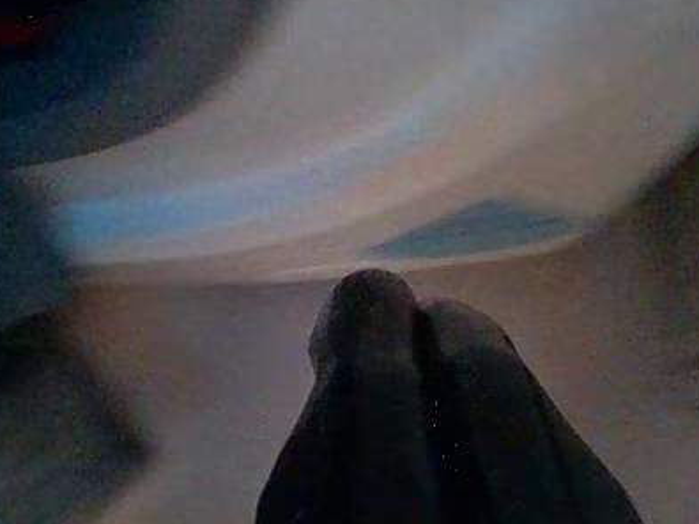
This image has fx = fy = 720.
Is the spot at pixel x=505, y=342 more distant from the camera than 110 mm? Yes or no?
No
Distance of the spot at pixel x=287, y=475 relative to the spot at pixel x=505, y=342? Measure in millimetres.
roughly 33 mm
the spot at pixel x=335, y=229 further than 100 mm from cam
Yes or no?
Yes
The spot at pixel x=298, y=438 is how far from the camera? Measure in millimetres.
67 mm or so.
